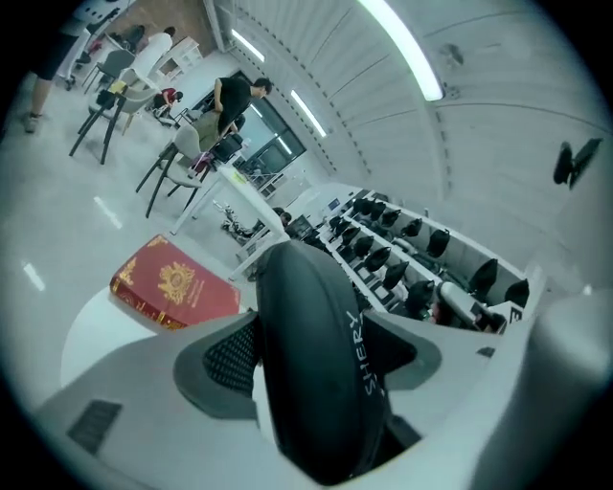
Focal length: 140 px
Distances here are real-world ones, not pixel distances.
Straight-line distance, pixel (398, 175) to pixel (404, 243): 1.79 m.
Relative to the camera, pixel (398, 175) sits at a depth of 2.37 m.
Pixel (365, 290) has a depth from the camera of 1.10 m.
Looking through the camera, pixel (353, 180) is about 3.94 m away.
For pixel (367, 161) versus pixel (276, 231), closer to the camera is pixel (276, 231).
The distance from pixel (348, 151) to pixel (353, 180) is 1.07 m.
